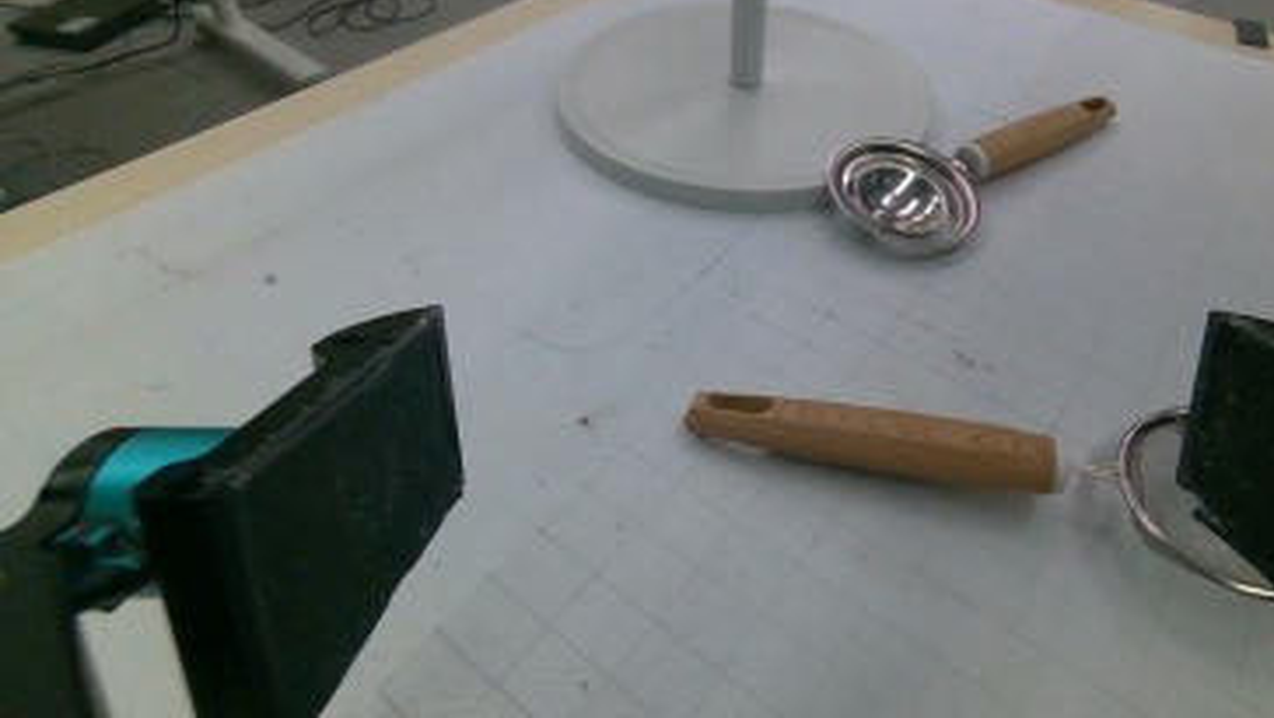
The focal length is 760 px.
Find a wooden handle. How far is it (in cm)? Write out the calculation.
Location: (925, 446)
Opposite edges: (691, 412), (1055, 467)
Size in pixels = sqrt((1055 - 691)^2 + (467 - 412)^2) = 368 px
True size ≈ 11.6 cm
Distance from the camera = focal length * true size / size in pixels = 760 * 11.6 / 368 = 24.0 cm
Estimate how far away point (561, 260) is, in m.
0.327
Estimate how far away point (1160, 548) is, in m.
0.221
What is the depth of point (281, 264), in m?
0.319
